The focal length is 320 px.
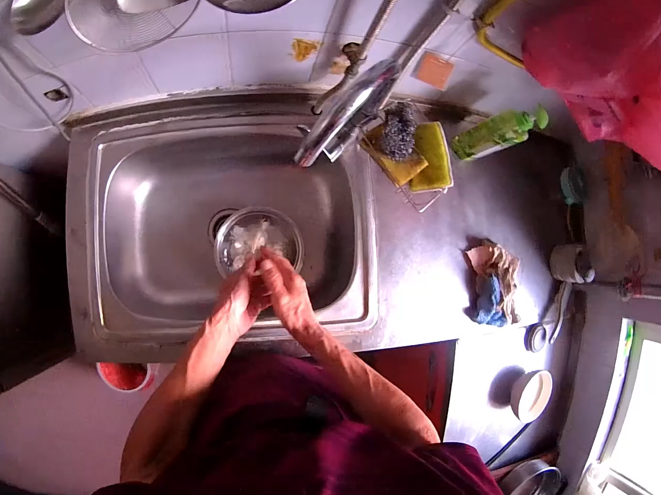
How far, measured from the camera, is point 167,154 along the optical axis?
2.221ft

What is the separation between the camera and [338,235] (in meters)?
0.736

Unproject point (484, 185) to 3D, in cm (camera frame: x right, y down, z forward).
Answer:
(39.1, -16.2, 73.5)

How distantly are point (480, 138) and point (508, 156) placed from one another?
0.585 feet

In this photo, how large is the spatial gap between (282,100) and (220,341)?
49.0 centimetres

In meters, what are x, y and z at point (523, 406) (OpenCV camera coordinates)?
(0.579, 0.424, 0.720)

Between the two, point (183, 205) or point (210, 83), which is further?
point (183, 205)

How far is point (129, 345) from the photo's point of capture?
0.535 m

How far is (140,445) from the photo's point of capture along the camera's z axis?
299mm

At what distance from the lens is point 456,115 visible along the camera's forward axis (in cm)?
72.4

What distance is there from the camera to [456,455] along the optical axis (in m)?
0.315

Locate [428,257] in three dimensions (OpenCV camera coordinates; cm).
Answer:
(21.5, 1.9, 68.2)

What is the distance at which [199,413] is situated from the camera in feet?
1.146

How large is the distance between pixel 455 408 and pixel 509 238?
45.7 cm

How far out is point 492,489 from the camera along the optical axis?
0.250 metres

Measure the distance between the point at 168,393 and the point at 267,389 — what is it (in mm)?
140

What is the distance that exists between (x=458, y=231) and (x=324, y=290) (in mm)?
350

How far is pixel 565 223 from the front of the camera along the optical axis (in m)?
0.792

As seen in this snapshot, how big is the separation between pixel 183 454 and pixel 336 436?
0.573 ft
